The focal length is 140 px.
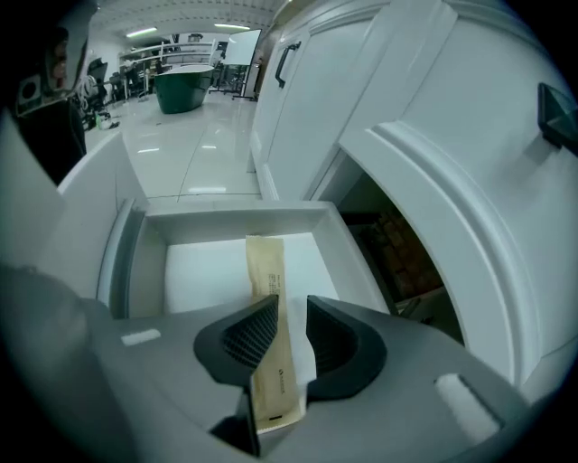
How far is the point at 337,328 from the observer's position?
0.072 m

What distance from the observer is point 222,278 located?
131 millimetres

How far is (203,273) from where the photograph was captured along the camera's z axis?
5.01 inches

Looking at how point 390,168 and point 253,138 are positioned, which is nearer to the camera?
point 390,168

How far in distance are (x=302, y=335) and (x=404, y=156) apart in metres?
0.178

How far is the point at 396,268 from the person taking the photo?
363 millimetres

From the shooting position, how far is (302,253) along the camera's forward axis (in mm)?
174

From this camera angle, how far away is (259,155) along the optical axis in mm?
456

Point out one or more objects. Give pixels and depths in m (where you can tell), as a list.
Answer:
- drawer [226,213]: 0.129 m
- tan packet [267,272]

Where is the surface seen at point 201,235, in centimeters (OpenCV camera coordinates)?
(-9.8, 0.6, 13.7)

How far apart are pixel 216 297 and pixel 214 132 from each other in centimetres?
132.1

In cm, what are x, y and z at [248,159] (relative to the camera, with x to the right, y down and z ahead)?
(-21.9, -37.3, 65.7)

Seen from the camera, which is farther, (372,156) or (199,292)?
(199,292)

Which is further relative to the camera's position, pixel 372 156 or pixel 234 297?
pixel 234 297

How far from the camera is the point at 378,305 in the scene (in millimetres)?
122

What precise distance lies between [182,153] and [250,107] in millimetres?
1638

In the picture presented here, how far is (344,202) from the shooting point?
202mm

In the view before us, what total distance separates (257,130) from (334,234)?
574 millimetres
